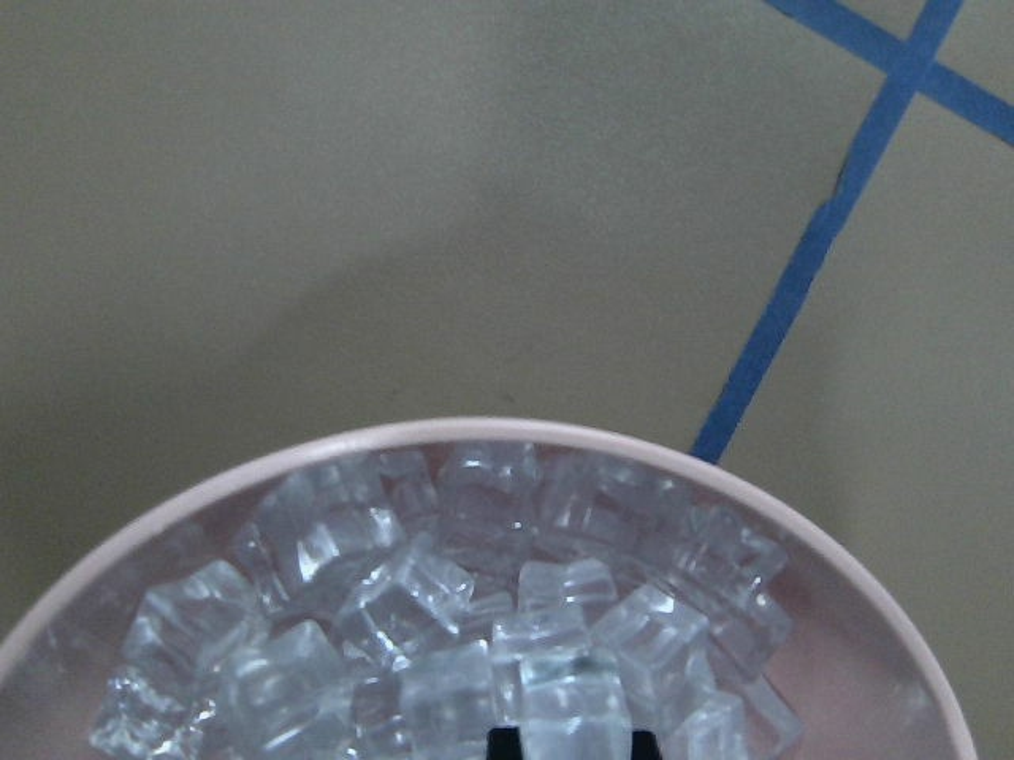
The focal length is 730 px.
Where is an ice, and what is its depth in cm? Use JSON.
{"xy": [449, 684], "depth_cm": 16.6}
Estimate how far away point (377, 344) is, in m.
0.21
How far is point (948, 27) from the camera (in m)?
0.21
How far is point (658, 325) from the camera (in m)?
0.22
